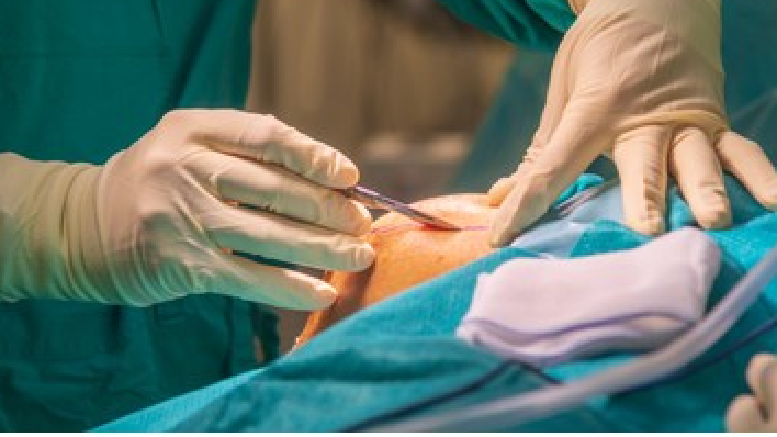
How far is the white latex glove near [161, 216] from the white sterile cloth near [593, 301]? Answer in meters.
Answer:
~0.298 meters
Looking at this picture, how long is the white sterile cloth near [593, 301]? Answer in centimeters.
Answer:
~12.6 centimeters
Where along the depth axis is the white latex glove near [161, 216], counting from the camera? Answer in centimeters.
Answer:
~111.9 centimeters
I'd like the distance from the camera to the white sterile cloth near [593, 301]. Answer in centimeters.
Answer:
~92.6 centimeters
